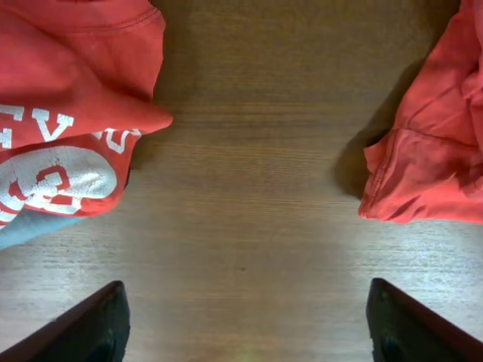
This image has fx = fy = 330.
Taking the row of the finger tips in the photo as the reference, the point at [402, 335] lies below it.
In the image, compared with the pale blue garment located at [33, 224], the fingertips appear lower.
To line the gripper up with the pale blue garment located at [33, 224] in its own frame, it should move 160 mm to the left and 61 mm down.
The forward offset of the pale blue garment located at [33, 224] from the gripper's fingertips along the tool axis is 129 mm.
